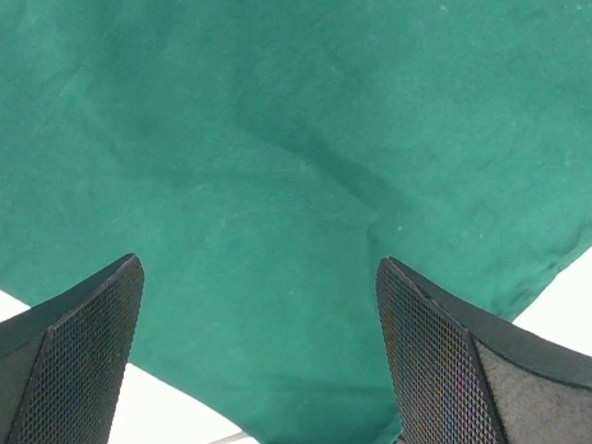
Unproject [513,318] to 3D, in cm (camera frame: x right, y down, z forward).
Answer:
(13.9, 6.1, 33.0)

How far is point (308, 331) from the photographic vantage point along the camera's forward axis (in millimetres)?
314

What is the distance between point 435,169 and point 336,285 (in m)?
0.089

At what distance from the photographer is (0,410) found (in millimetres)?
68

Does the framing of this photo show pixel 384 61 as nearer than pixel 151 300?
Yes

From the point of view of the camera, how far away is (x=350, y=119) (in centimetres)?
26.0

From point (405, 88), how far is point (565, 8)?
88 millimetres

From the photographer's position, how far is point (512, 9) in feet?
0.815

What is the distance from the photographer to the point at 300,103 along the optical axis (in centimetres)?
25.2

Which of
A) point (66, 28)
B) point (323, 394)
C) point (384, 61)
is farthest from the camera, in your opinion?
point (323, 394)

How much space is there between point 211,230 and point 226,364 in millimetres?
94

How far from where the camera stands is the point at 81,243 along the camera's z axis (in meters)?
0.265

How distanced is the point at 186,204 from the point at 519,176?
188 millimetres

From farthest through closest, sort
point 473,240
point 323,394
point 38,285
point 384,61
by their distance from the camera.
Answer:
point 323,394 → point 473,240 → point 38,285 → point 384,61

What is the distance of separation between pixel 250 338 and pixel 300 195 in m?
0.098

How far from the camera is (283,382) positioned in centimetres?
32.8

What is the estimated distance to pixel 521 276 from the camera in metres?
0.319

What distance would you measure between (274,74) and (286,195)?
0.215 ft

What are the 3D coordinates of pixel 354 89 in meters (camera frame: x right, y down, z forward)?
(0.029, -0.067, 0.253)

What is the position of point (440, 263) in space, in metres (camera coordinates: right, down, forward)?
(0.087, 0.025, 0.307)

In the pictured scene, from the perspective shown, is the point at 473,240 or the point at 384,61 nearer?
the point at 384,61

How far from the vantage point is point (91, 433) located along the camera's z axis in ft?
0.344

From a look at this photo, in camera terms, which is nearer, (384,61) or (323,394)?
(384,61)
